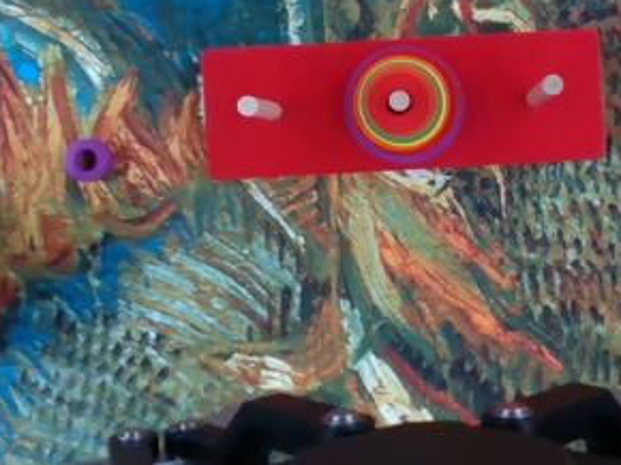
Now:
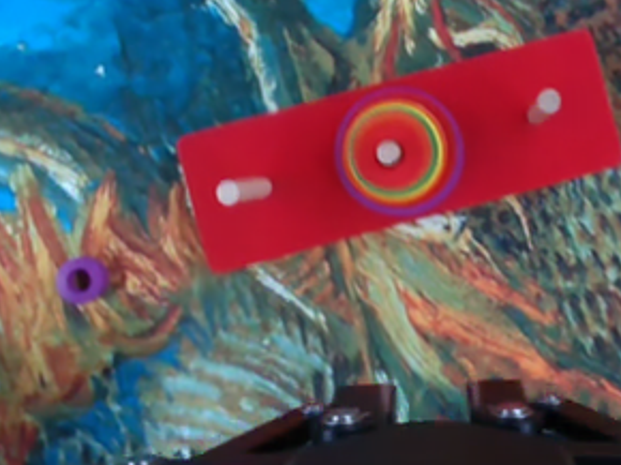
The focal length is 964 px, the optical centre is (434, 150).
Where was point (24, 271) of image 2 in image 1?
[35, 141]
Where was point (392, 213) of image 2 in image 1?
[387, 158]
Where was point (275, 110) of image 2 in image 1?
[297, 43]
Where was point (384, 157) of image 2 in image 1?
[393, 105]
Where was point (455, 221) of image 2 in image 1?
[440, 178]
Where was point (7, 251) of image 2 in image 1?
[23, 120]
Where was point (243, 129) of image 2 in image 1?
[264, 54]
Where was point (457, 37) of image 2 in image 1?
[476, 12]
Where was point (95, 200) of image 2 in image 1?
[114, 90]
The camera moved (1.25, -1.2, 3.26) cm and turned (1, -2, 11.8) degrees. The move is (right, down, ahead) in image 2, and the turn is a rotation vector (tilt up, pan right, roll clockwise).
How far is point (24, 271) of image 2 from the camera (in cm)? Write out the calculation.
Same point in image 1: (35, 141)
Lens distortion: small
Without the rotation = (35, 141) rotated by (-1, 2, -11.8) degrees = (82, 235)
Disparity in x = 82 − 24 = 58 px
Pixels from centre = 82 − 434 = -352 px
Depth = (focal length × move right − pixels from centre × move ahead) / disparity = (964 × 1.25 − (-352) × 3.26) / 58 = (1205 − (-1147.52)) / 58 = 2352.52 / 58 = 40.6 cm
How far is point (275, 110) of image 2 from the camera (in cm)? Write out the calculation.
Same point in image 1: (297, 43)
Lens distortion: small
Without the rotation = (297, 43) rotated by (-1, 2, -11.8) degrees = (314, 87)
Disparity in x = 314 − 275 = 39 px
Pixels from centre = 314 − 434 = -120 px
Depth = (focal length × move right − pixels from centre × move ahead) / disparity = (964 × 1.25 − (-120) × 3.26) / 39 = (1205 − (-391.2)) / 39 = 1596.2 / 39 = 40.9 cm
